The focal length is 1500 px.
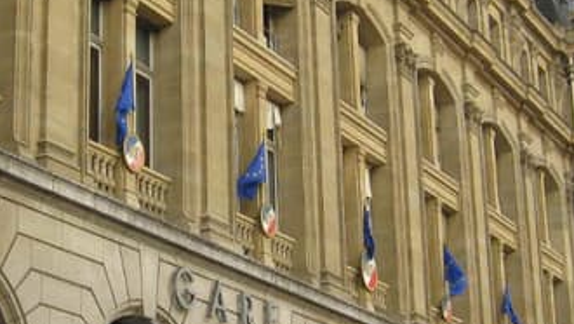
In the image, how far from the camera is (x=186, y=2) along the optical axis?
2898 cm

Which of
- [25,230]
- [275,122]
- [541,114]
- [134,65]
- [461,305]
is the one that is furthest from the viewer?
[541,114]

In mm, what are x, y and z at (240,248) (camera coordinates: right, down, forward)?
(-892, 1662, 29046)

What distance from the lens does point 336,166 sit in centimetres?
3404

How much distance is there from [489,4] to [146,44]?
2241cm

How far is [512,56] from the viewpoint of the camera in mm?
50268

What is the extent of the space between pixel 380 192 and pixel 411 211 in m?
1.12

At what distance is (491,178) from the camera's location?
147ft

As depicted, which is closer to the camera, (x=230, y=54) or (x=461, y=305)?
(x=230, y=54)

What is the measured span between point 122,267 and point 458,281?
53.5ft

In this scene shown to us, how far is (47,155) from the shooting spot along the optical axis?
2349 cm

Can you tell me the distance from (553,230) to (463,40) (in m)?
10.7

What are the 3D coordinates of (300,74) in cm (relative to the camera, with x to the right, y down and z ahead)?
(29, -197, 3359)

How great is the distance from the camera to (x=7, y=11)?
944 inches

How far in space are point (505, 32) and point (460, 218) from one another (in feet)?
33.5

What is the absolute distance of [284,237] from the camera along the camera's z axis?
32.1m

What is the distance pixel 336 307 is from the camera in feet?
105

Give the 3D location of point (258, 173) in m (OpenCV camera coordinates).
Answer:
(-0.57, 0.22, 29.76)

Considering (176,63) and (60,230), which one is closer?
(60,230)

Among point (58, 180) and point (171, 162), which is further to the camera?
point (171, 162)

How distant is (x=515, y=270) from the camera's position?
46240 mm

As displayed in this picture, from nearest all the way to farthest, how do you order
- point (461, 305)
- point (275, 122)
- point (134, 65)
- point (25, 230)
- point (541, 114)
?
point (25, 230), point (134, 65), point (275, 122), point (461, 305), point (541, 114)

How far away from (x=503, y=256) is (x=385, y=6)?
34.0 feet
